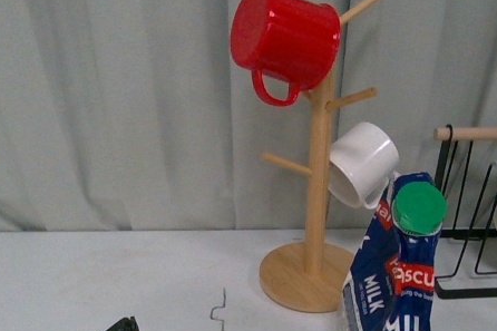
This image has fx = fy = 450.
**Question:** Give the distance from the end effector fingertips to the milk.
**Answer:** 18.4 cm

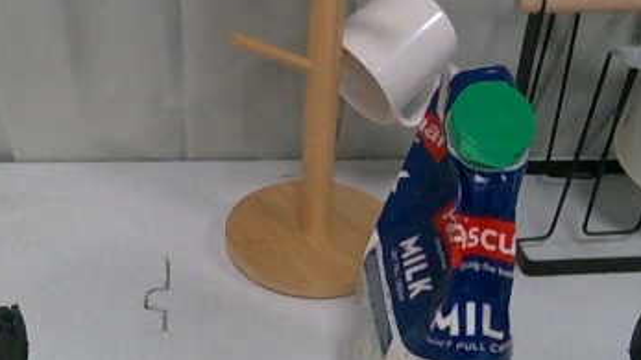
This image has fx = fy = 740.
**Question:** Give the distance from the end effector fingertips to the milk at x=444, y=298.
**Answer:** 18.5 cm

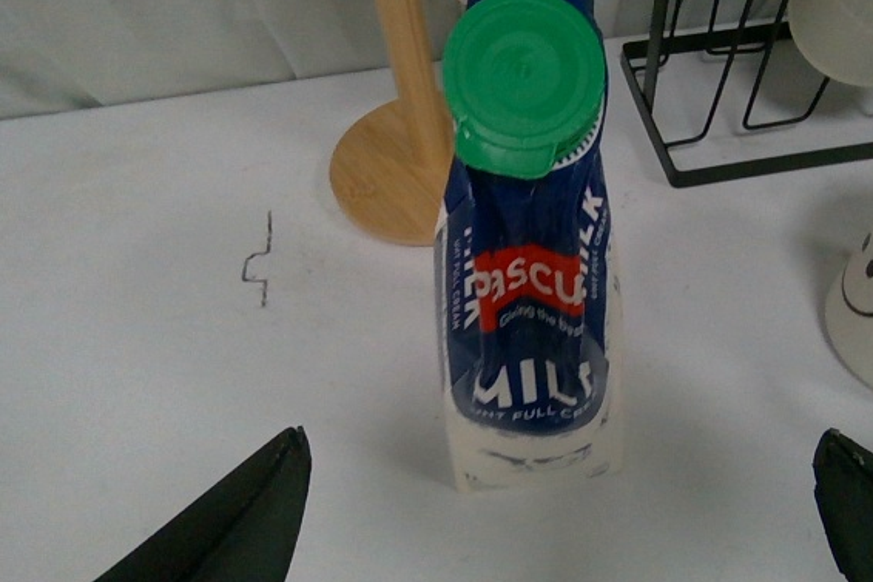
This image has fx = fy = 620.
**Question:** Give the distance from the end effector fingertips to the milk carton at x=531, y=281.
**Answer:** 4.1 cm

